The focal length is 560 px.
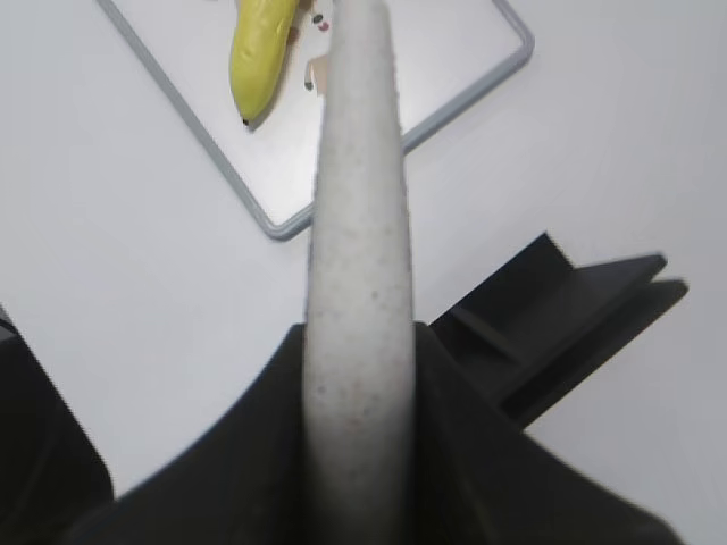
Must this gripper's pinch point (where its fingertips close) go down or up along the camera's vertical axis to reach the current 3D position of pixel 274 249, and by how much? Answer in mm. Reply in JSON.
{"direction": "up", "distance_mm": 27}

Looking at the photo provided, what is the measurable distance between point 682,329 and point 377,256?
0.353m

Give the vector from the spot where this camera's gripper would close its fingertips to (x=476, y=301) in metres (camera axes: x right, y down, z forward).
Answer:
(0.074, 0.008, 0.247)

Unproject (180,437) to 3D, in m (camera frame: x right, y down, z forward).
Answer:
(-0.123, 0.123, 0.370)

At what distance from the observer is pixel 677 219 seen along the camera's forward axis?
1.230ft

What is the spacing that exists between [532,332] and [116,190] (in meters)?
0.286

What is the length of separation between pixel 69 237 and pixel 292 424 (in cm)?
35.7

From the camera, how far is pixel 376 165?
3.66 inches

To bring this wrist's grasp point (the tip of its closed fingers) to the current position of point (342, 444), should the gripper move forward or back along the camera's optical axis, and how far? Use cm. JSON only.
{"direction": "back", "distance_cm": 3.7}

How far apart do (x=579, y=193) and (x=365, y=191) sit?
1.052 feet

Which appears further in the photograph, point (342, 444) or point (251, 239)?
point (251, 239)

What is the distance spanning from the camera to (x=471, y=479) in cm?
6.6

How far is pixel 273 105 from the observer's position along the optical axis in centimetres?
37.9

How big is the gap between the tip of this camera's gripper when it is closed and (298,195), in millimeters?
266

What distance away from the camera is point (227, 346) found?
0.374 metres

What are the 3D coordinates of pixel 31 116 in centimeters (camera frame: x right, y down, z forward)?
(-23.2, -9.4, 38.9)

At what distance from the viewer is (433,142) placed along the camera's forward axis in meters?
0.382

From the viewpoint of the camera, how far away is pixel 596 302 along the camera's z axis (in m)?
0.260

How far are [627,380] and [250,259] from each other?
263mm

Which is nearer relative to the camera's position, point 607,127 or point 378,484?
point 378,484

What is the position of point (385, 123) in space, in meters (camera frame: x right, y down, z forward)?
(0.003, -0.022, 0.096)

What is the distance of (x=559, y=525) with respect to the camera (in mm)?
57

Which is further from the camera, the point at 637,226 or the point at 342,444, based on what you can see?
the point at 637,226

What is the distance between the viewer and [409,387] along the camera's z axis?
9.0 cm

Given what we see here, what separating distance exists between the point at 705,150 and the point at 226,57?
32.9 cm
